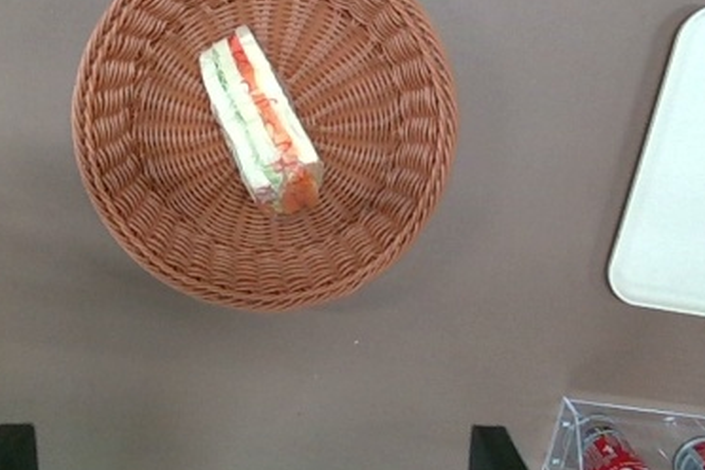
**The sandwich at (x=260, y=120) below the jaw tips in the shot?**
no

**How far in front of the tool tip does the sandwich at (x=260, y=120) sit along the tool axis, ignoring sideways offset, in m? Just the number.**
0.367

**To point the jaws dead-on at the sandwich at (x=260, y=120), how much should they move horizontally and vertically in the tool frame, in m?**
left: 0.023; up: 0.049

